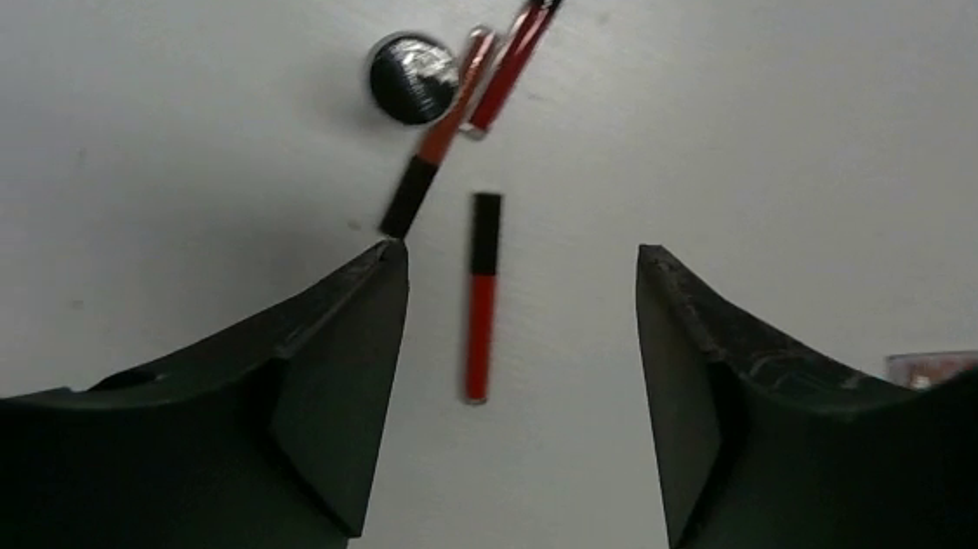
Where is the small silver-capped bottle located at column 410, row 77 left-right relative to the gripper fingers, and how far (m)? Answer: left by 0.040m
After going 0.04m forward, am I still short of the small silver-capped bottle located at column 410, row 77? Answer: yes
